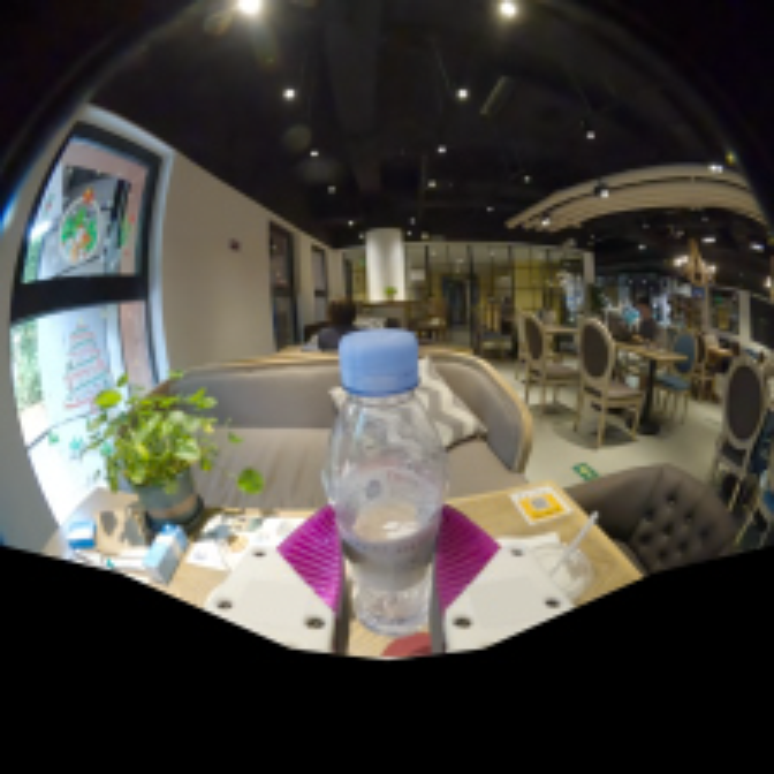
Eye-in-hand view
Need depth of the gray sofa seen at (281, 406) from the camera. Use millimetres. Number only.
1400
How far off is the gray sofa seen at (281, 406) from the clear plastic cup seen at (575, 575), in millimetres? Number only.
1385
